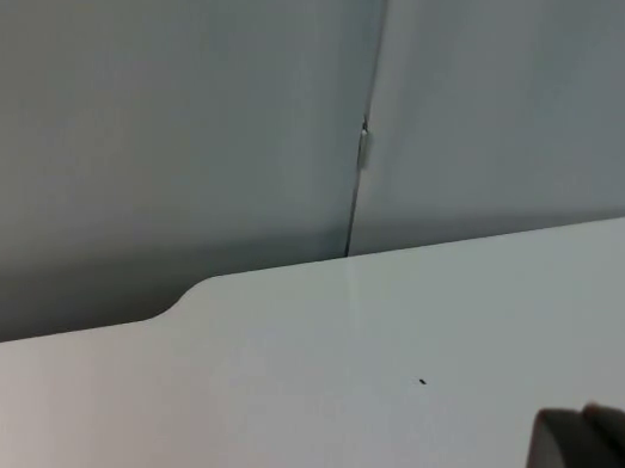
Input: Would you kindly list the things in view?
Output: There is a white surface with a small dark mark, grey panels with a seam between them, and a dark object at the lower right edge.
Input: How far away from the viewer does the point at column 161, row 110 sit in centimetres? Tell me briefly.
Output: The depth is 49.3 cm.
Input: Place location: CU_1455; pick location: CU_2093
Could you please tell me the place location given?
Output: The place location given is CU_1455.
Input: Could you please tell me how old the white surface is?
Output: I'm afraid the photo can't show how old the white surface is.
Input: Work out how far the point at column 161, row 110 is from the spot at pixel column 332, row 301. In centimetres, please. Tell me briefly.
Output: Roughly 21.3 cm.
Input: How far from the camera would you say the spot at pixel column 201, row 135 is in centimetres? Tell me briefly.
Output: Close to 51.8 cm.
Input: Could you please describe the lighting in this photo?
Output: Fairly dim and uneven.
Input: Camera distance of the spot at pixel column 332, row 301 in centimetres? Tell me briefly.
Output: 60.2 cm from the camera.
